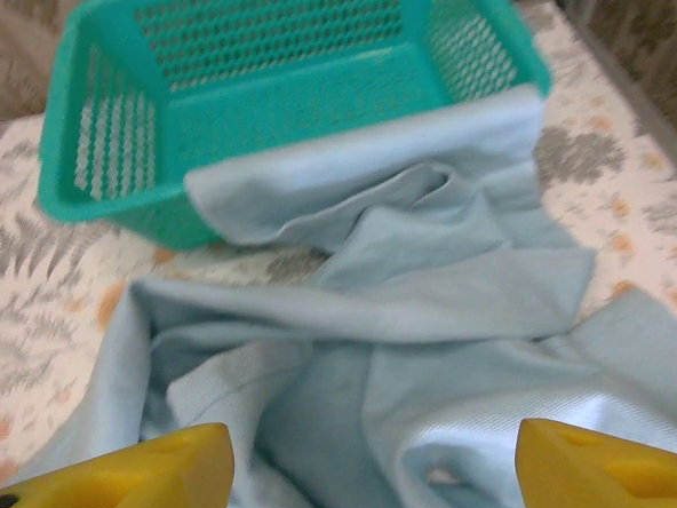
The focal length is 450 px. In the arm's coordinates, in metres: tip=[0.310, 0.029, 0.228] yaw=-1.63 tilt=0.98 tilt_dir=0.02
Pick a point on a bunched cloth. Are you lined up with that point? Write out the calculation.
Bunched cloth: pixel (377, 378)
Spot straight below the gripper: (407, 499)
Gap right in the image ≈ -0.019 m
Gap up in the image ≈ 0.082 m
Image right, in the arm's axes = (cos(yaw), sin(yaw)) = (cos(-1.63), sin(-1.63)) = (-0.059, -0.998)
Image up, in the arm's axes = (-sin(yaw), cos(yaw)) = (0.998, -0.059)
Move = gap right × image right + gap up × image up = -0.019 × (-0.059, -0.998) + 0.082 × (0.998, -0.059) = (0.083, 0.014) m
Goal = tip + move = (0.310, 0.029) + (0.083, 0.014) = (0.393, 0.043) m
Length of the move = √(0.083² + 0.014²) = 0.084 m
Lined up (within 0.02 m)? 0.084 ≥ 0.02, so no
